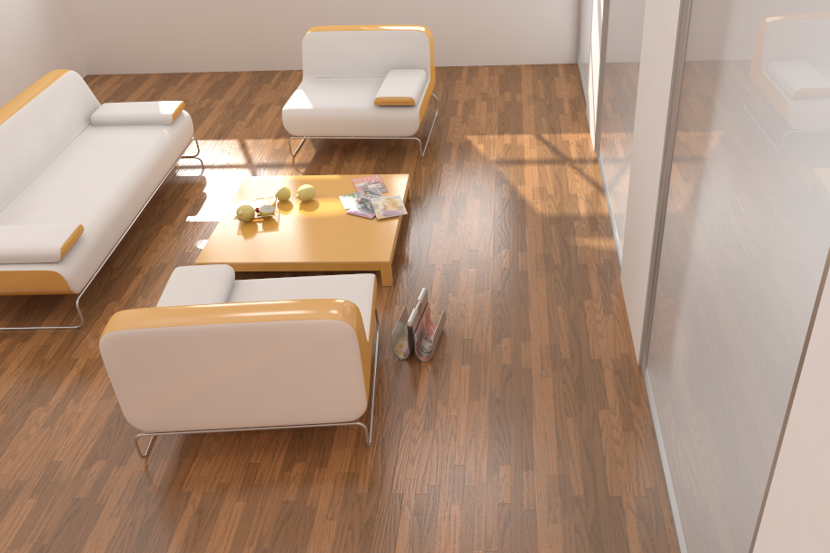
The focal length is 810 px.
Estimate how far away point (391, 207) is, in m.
4.49
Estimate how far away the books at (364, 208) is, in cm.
451.3
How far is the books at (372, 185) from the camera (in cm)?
473.4
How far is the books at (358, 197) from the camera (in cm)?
459.8
